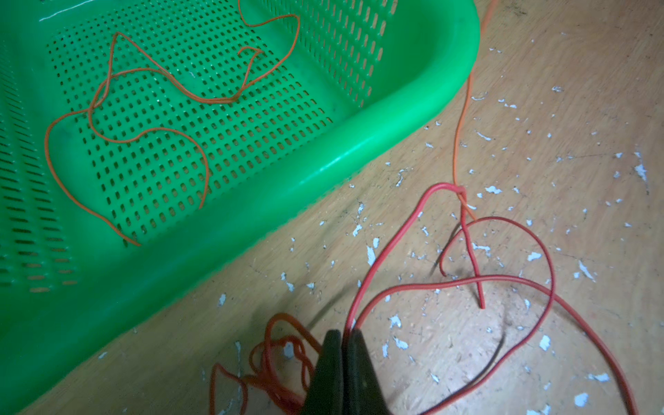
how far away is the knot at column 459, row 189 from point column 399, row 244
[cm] 6.1
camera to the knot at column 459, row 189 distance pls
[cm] 17.2
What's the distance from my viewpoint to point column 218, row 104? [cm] 18.9
